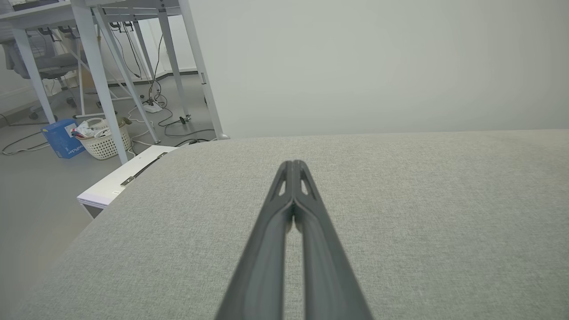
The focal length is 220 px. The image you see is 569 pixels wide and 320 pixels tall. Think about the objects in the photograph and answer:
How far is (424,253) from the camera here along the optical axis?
21.4 cm

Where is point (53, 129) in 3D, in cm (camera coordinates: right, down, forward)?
(-133.4, -13.2, 118.3)

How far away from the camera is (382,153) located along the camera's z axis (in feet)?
1.22

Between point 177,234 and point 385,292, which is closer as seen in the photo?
point 385,292

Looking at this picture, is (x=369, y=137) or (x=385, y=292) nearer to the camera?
(x=385, y=292)

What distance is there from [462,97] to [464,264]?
0.56 m

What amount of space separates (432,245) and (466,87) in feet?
1.82

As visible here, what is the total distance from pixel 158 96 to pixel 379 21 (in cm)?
213.9

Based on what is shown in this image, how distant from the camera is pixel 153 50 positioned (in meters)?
2.45

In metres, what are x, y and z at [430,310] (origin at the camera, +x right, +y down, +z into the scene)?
(0.123, 0.134, 0.176)

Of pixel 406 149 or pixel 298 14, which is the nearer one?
pixel 406 149

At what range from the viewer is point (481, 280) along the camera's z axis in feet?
0.62

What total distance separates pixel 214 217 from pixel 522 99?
829 mm

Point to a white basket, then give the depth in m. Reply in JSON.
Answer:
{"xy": [104, 140], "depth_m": 1.153}

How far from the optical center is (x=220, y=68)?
64.0 cm

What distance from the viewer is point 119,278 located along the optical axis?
8.97 inches

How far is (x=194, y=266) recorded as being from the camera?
231 millimetres

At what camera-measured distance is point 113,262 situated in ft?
0.81
